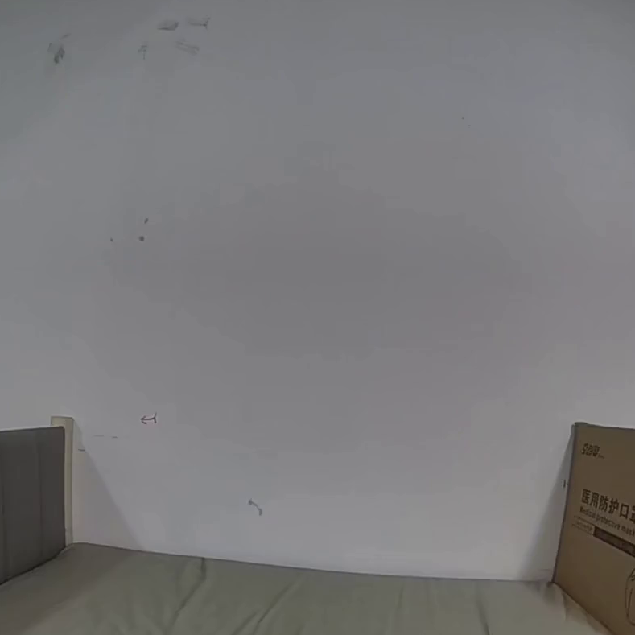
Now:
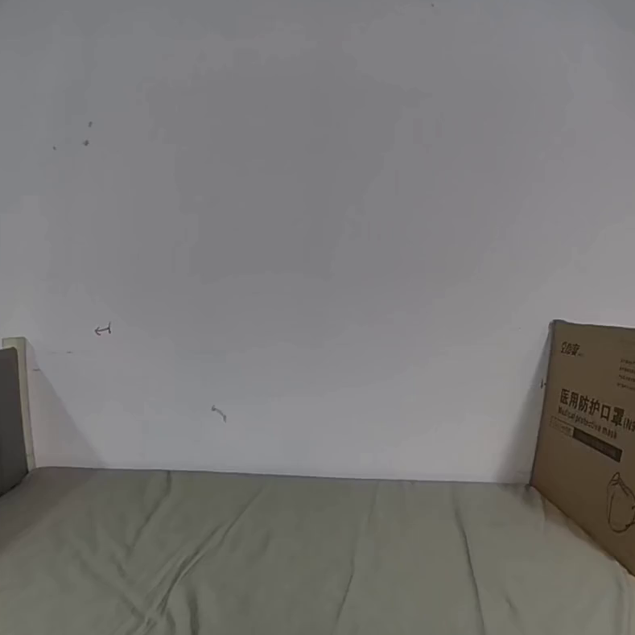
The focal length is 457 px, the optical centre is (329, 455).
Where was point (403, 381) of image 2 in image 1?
[432, 482]
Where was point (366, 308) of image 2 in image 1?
[398, 413]
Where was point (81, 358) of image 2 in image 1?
[126, 444]
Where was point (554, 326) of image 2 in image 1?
[576, 428]
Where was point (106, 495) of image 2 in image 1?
[143, 576]
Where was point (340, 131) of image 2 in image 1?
[377, 242]
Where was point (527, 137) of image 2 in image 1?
[550, 245]
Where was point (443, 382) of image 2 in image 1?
[470, 484]
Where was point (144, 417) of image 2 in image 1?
[183, 505]
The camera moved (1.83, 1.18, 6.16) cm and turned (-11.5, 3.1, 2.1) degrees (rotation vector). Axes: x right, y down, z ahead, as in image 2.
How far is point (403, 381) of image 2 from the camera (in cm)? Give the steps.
Same point in image 1: (432, 482)
Lens distortion: small
With the camera's turn undone = (432, 482) rotated by (11.5, -3.1, -2.1) degrees = (406, 387)
Disparity in y = 387 - 381 = 6 px, too small to triangulate
Estimated depth ≈ 122.5 cm
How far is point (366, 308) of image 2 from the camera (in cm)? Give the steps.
Same point in image 1: (398, 413)
Lens distortion: small
With the camera's turn undone = (398, 413) rotated by (11.5, -3.1, -2.1) degrees = (372, 316)
Disparity in y = 316 - 308 = 8 px, too small to triangulate
Estimated depth ≈ 116.2 cm
